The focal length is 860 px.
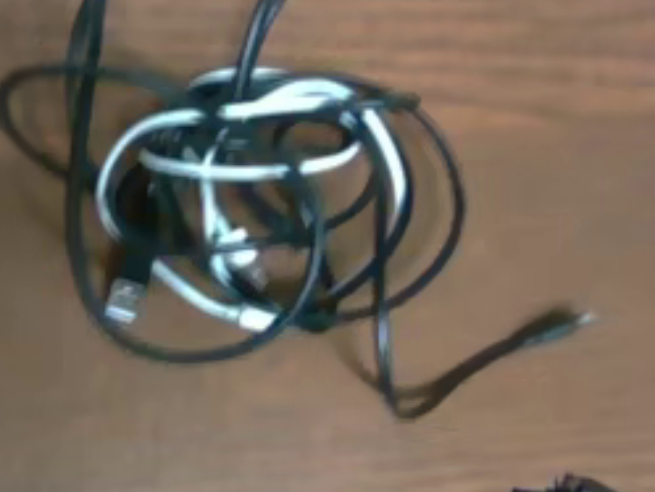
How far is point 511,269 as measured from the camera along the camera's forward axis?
394 mm

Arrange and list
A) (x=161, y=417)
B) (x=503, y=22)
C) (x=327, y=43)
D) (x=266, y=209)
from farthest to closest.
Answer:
(x=503, y=22) → (x=327, y=43) → (x=266, y=209) → (x=161, y=417)

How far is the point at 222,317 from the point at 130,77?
113mm

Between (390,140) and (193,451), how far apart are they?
0.151 meters

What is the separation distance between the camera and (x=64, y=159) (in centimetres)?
34.7

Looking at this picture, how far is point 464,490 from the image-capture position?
14.04 inches

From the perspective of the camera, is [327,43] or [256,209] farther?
[327,43]

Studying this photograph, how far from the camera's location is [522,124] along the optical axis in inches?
16.51

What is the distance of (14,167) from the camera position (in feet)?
1.110

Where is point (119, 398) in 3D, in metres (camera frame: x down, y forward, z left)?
(0.059, 0.324, 0.080)

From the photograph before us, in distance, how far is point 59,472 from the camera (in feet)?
1.013

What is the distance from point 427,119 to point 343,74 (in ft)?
0.140

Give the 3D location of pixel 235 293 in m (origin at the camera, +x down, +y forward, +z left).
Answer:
(0.017, 0.313, 0.034)

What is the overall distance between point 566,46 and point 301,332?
0.655 ft

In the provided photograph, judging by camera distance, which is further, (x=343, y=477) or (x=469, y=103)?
(x=469, y=103)

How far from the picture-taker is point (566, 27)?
1.462ft

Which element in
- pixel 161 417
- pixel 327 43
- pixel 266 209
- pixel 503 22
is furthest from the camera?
pixel 503 22

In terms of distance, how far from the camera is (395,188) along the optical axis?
370 millimetres

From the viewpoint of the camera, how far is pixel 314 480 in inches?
13.35

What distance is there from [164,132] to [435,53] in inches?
6.27

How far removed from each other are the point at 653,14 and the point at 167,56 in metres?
0.246

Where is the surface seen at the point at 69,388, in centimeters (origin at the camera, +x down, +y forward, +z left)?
(5.5, 31.9, 9.9)

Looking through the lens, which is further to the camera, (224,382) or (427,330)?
(427,330)
